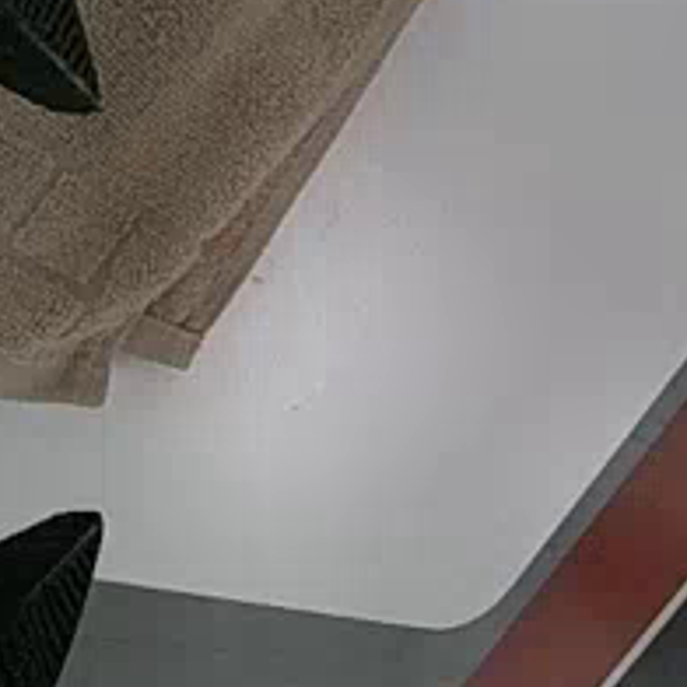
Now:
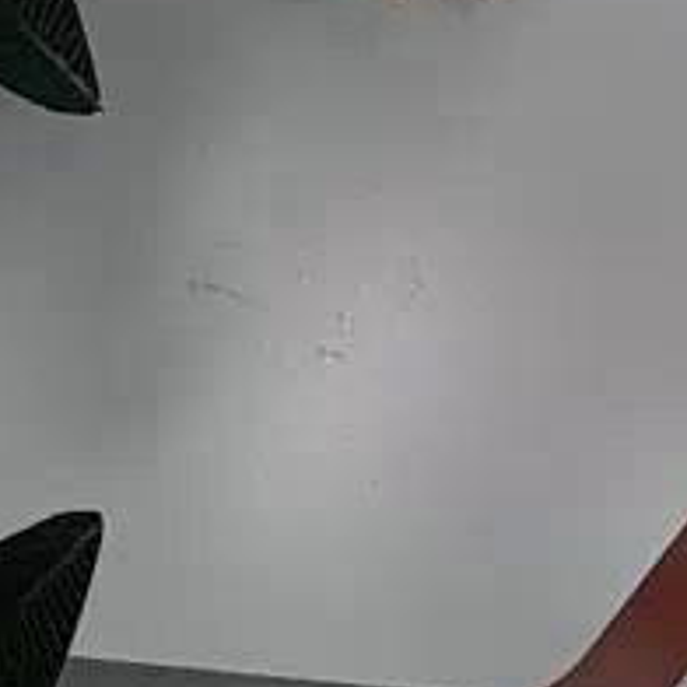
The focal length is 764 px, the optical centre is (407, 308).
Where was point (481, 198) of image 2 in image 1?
[395, 132]
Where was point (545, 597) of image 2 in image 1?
[467, 528]
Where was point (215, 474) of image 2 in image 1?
[138, 389]
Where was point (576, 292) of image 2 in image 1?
[490, 229]
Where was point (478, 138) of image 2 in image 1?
[390, 73]
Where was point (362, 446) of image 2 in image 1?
[283, 369]
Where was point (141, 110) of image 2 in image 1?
hidden
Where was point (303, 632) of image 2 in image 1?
[228, 550]
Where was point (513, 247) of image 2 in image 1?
[427, 181]
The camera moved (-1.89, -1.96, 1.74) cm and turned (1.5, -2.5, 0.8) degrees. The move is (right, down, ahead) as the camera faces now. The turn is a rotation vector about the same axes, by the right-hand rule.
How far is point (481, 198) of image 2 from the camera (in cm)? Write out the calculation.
Match in image 1: (395, 132)
Lens distortion: small
Without the rotation = (395, 132) rotated by (-1.5, 2.5, -0.8) degrees = (426, 153)
Shift in x = 426 - 481 = -55 px
Pixels from centre = 426 - 407 = 19 px
Depth = (focal length · move right - pixels from centre · move ahead) / shift = (764 · (-1.89) - 19 · 1.74) / (-55) = (-1443.96 - 33.06) / (-55) = -1477.02 / (-55) = 26.9 cm
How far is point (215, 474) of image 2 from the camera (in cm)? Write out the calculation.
Match in image 1: (138, 389)
Lens distortion: small
Without the rotation = (138, 389) rotated by (-1.5, 2.5, -0.8) degrees = (175, 411)
Shift in y = 411 - 474 = -63 px
Pixels from centre = 411 - 308 = 103 px
Depth = (focal length · move down - pixels from centre · move ahead) / shift = (764 · (-1.96) - 103 · 1.74) / (-63) = (-1497.44 - 179.22) / (-63) = -1676.66 / (-63) = 26.6 cm
